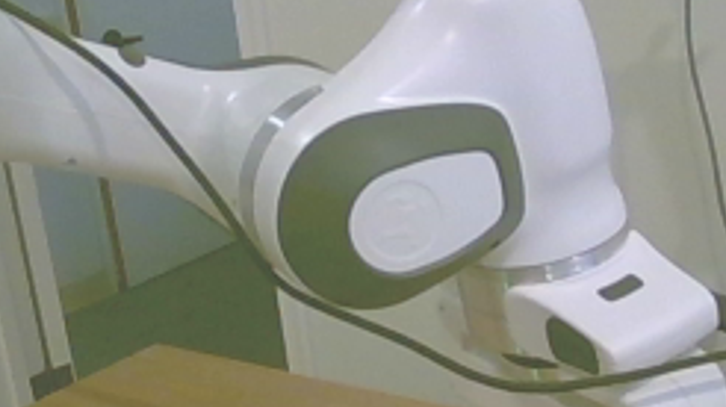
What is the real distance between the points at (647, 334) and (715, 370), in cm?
4.0
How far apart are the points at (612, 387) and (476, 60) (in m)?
0.155
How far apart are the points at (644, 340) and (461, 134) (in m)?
0.119
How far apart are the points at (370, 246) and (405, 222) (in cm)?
1.7
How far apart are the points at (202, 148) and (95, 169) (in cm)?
5.2
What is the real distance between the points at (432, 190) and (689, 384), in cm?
14.4
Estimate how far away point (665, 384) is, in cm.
50.4
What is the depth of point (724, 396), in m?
0.511
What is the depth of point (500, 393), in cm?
63.0
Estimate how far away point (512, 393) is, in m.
0.618
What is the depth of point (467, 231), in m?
0.486
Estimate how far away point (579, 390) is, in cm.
55.9
